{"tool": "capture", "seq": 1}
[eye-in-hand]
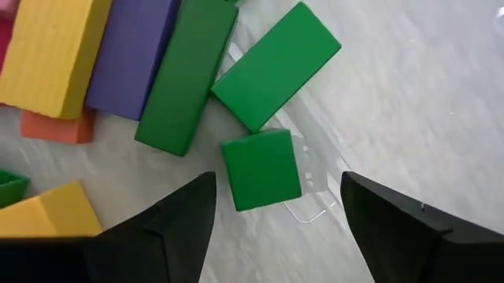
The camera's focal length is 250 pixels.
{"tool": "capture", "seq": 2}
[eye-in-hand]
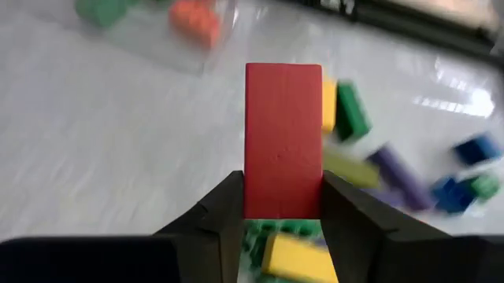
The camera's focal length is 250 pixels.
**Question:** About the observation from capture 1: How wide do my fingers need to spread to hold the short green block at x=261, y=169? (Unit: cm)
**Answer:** 3.3

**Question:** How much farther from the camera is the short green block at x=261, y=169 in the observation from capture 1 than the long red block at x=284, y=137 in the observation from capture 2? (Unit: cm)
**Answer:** 2.3

